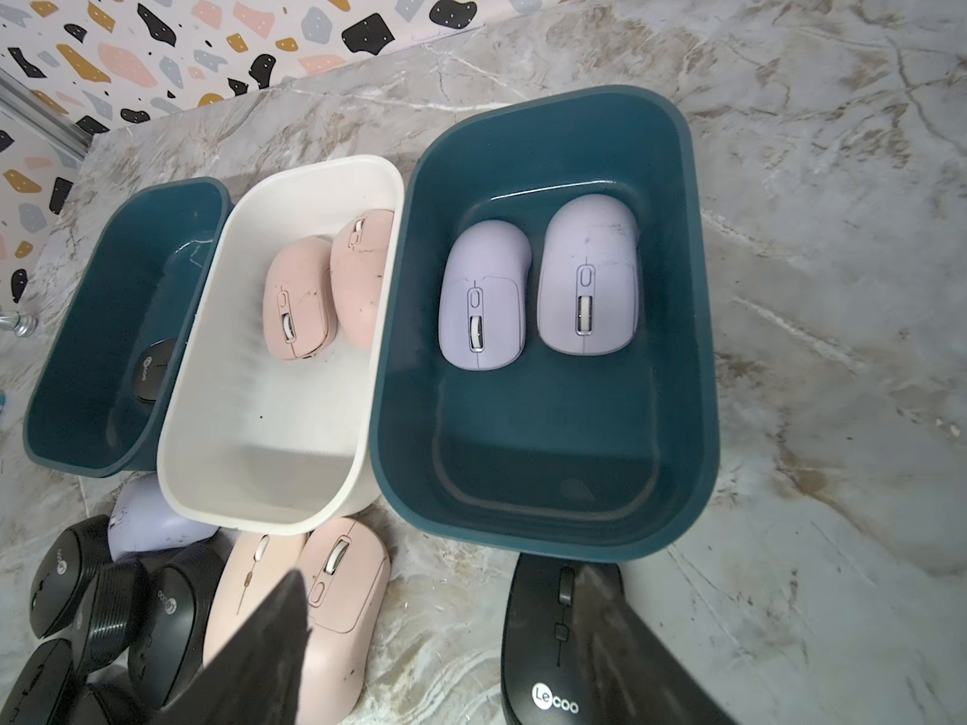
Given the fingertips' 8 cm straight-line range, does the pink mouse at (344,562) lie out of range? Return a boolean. true
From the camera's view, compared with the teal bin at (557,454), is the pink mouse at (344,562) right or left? left
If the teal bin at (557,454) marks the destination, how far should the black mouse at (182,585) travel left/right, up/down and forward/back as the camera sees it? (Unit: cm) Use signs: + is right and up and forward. [24.6, 9.0, -3.3]
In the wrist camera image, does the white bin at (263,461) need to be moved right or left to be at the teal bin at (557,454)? right
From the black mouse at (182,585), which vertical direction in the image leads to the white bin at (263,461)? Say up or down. up
